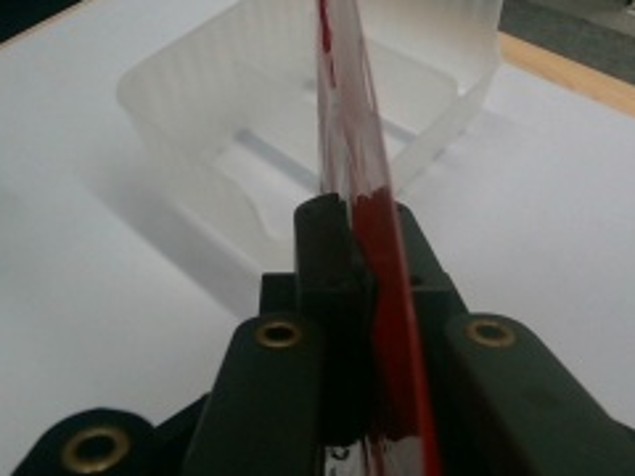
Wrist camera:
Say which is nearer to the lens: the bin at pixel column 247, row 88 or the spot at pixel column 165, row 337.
The spot at pixel column 165, row 337.

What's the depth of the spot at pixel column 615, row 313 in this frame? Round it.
33 cm.

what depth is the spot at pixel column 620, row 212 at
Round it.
37 cm.

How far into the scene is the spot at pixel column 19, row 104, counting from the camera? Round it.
45 cm.

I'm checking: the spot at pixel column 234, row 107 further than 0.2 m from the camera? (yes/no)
Yes.

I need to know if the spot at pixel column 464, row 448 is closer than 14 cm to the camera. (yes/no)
Yes.

